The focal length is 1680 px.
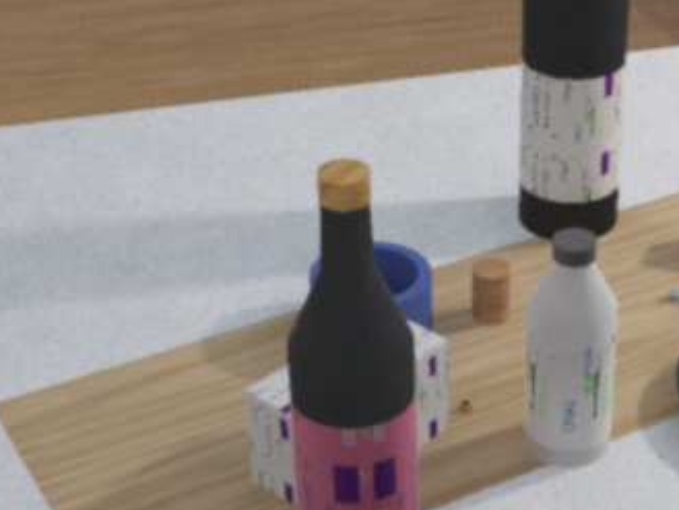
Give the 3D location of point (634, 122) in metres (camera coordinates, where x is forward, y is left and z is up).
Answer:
(1.623, -0.288, 0.129)

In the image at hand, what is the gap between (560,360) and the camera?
113.3cm

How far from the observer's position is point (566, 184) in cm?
140.8

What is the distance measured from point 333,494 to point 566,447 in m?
0.225

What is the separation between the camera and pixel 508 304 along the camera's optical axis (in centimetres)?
133.5

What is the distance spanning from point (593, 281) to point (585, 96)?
0.944 ft

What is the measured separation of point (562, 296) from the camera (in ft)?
3.668

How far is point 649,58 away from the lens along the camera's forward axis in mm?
1745

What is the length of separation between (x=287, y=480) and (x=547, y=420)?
0.184m

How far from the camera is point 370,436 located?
990mm

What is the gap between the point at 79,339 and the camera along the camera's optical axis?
1.344 meters

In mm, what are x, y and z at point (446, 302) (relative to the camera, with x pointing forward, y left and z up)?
(1366, -87, -39)

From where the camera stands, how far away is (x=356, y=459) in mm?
998

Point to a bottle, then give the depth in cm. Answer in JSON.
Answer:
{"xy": [353, 416], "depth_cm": 98.1}
